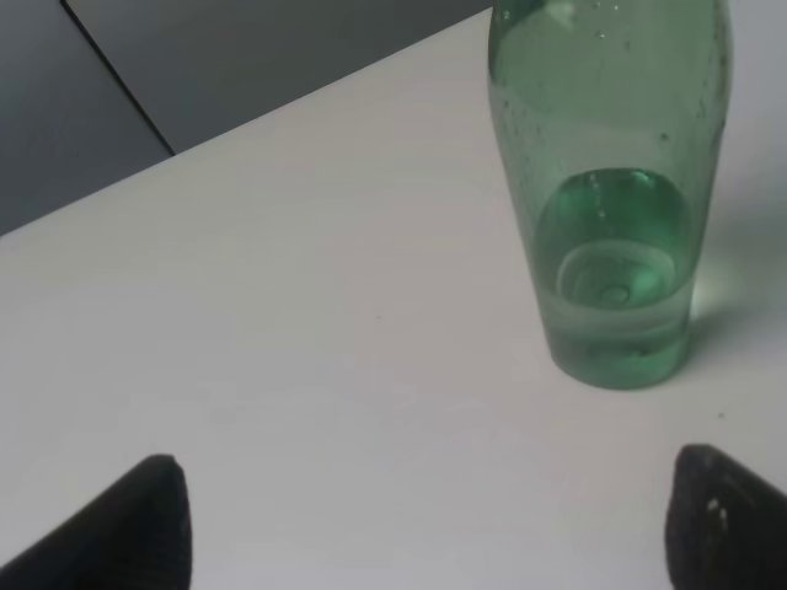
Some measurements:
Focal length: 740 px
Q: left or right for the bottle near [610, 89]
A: That's right.
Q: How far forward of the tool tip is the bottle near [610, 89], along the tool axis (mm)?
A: It's 89 mm.
